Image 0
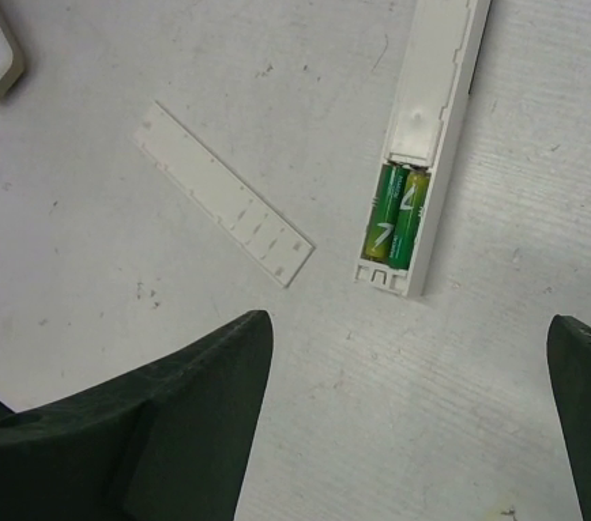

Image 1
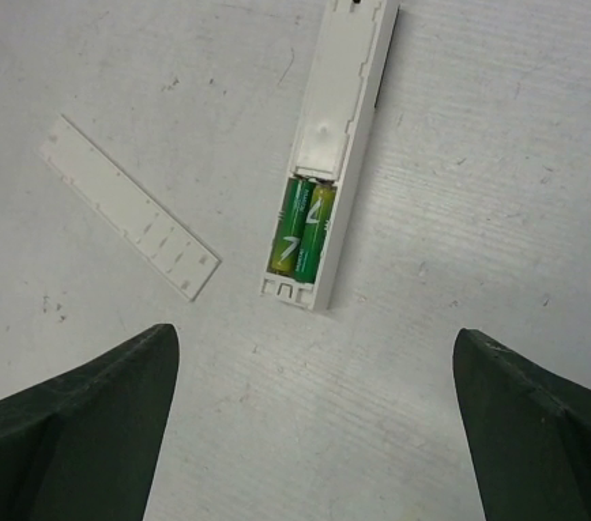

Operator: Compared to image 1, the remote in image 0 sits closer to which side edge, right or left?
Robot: right
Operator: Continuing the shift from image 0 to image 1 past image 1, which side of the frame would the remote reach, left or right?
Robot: left
